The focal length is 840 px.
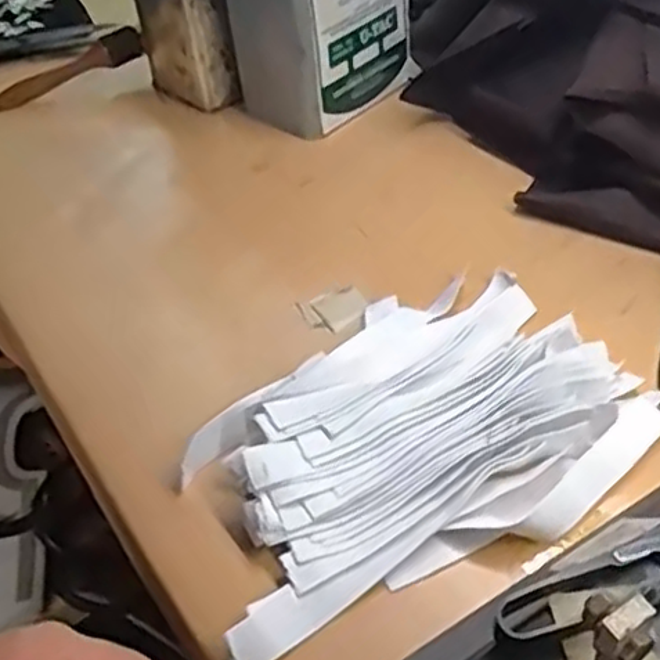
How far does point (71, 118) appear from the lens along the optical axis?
2.877 ft

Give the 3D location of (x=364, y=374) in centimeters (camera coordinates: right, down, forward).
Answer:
(2.3, 2.9, 54.4)

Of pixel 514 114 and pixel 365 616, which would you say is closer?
pixel 365 616

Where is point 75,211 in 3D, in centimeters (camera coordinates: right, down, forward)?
(-21.3, -10.1, 73.1)

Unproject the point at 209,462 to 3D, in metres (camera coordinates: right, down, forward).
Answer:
(-0.072, 0.081, 0.525)

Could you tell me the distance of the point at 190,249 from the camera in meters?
0.697

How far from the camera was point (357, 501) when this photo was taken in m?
0.490

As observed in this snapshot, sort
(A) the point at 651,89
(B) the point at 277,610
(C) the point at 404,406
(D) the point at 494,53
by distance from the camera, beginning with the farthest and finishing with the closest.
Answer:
(D) the point at 494,53 → (A) the point at 651,89 → (C) the point at 404,406 → (B) the point at 277,610

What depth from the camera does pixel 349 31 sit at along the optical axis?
0.775 metres

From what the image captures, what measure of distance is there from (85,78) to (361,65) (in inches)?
11.79

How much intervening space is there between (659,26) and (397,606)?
488mm

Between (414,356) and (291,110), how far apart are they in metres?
0.363

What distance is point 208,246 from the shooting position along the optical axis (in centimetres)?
69.6

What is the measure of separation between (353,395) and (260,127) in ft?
1.333

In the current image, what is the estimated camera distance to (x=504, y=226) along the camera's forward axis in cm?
70.1

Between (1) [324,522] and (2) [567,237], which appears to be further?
(2) [567,237]

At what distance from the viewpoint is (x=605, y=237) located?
0.667m

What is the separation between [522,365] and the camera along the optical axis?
0.531 metres

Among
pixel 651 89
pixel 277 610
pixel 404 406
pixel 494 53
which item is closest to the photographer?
pixel 277 610

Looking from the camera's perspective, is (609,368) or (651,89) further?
(651,89)

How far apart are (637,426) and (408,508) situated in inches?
6.02

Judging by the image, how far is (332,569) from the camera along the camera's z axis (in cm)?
46.9

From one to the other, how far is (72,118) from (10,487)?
42.1cm
